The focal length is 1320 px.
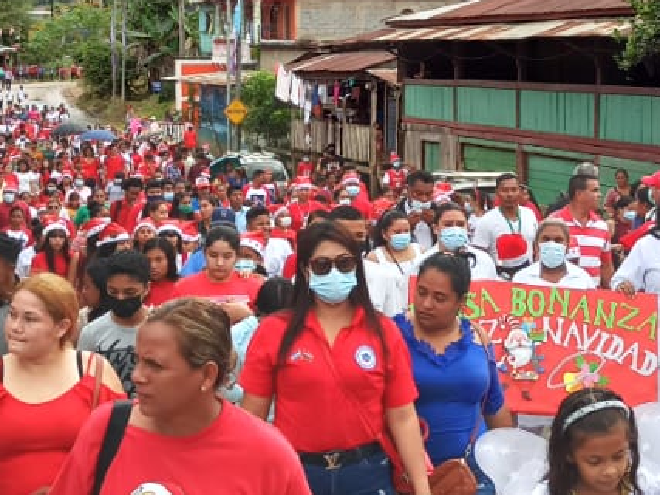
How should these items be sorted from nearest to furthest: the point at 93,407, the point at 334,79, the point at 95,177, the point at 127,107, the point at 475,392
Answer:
the point at 93,407 < the point at 475,392 < the point at 95,177 < the point at 334,79 < the point at 127,107

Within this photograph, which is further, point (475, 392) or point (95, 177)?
point (95, 177)

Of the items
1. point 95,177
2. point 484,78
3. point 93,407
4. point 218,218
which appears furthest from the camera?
point 484,78

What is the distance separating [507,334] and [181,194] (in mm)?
10087

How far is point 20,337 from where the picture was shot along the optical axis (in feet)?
14.3

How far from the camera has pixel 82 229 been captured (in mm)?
12597

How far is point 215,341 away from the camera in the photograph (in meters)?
3.35

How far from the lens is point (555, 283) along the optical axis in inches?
295

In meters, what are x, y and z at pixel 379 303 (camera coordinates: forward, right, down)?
(7.36, 0.28, 0.31)

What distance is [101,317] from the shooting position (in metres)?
6.22

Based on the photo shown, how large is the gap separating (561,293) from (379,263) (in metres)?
1.34

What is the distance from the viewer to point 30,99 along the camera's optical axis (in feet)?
249

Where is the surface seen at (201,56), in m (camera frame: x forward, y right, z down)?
(62.25, -6.05, -9.02)

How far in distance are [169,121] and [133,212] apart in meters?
40.3

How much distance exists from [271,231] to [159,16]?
5768 centimetres

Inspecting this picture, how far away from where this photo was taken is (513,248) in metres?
9.75

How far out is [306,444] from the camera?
4.78 m

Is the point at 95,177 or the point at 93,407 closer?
the point at 93,407

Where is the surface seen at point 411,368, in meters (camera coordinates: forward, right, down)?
(5.14, 0.32, 0.47)

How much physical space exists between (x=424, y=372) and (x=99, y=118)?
61433mm

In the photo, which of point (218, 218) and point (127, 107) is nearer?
point (218, 218)

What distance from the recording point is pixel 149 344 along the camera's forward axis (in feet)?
10.8

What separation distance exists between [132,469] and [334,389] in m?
1.49
